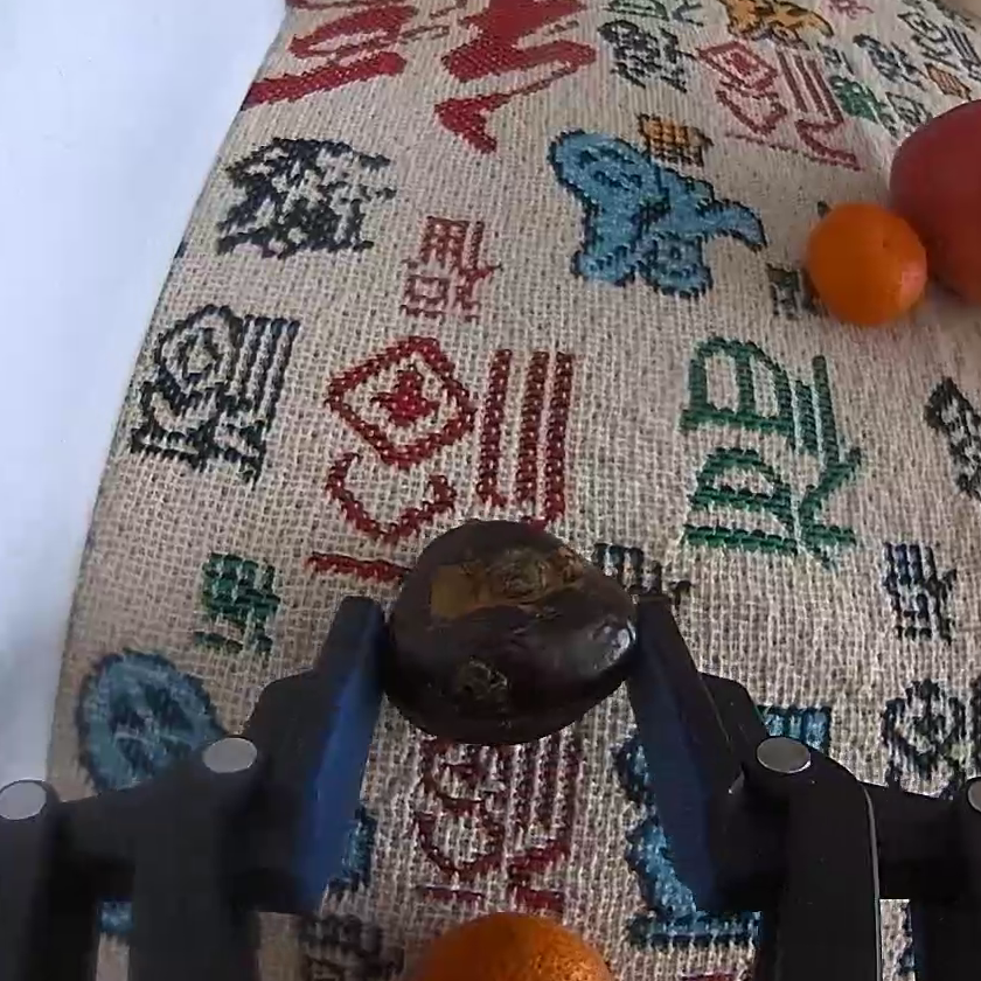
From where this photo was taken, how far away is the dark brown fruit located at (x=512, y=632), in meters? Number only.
0.101
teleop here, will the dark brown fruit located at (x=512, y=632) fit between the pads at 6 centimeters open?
yes
